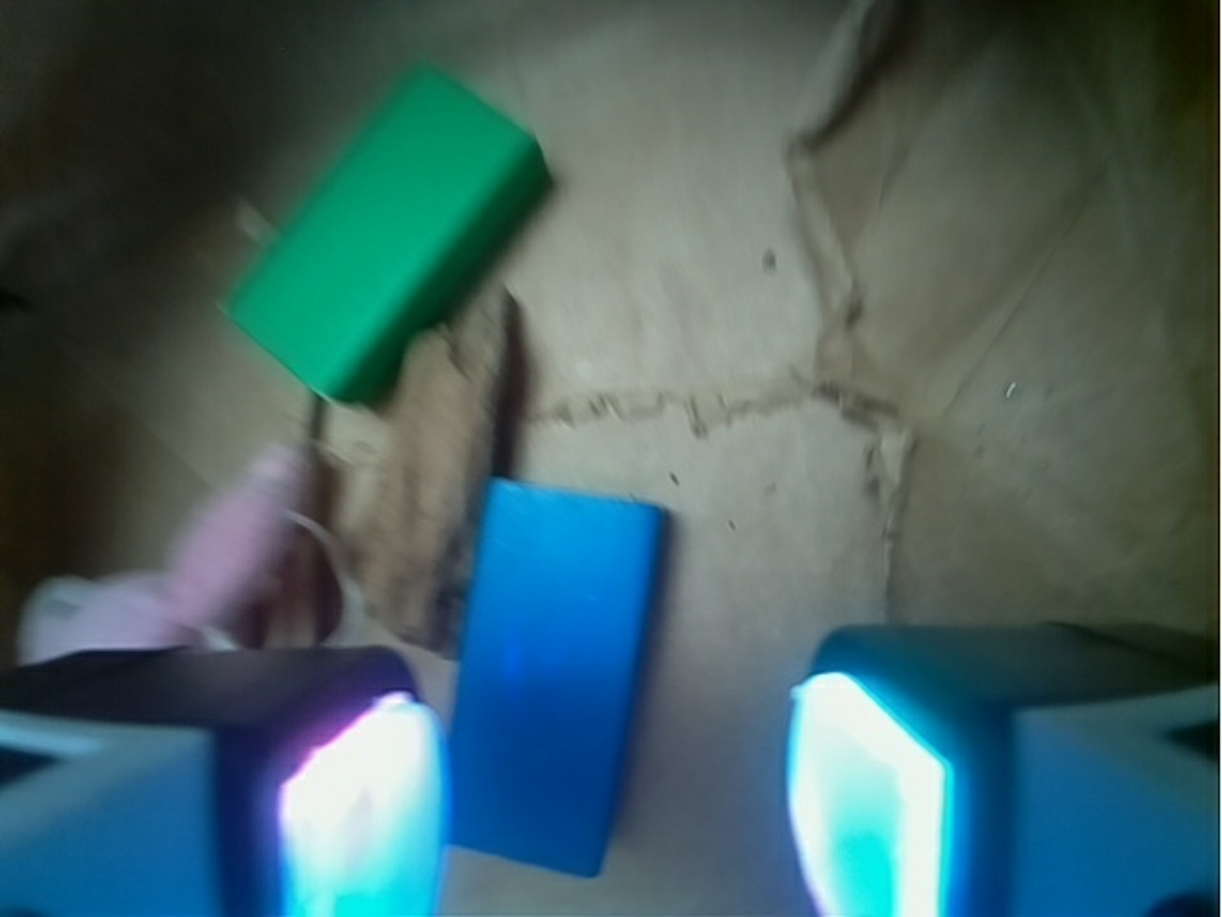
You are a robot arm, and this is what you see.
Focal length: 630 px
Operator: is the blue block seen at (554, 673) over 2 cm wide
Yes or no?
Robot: Yes.
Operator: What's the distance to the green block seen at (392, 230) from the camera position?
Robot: About 11.3 cm.
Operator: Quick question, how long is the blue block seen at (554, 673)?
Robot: About 6.1 cm.
